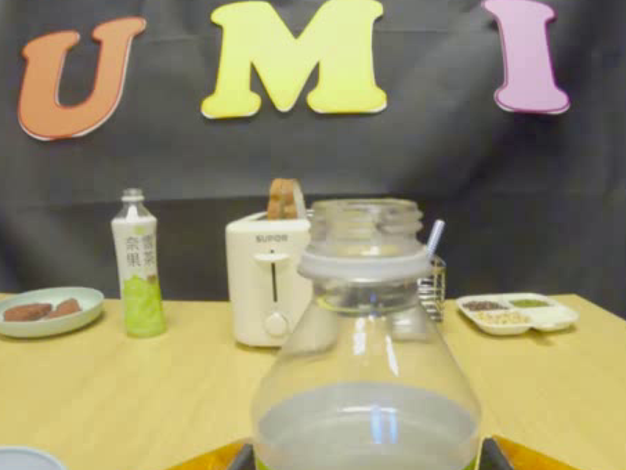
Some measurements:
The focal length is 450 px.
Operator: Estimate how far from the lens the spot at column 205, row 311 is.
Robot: 69.2cm.
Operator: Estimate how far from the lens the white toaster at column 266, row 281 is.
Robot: 49.7cm.
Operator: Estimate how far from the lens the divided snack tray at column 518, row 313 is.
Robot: 55.4cm.
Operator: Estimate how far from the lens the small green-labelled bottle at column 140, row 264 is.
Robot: 54.8cm.
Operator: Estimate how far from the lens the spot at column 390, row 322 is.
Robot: 10.8cm.
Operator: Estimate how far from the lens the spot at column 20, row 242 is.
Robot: 80.5cm.
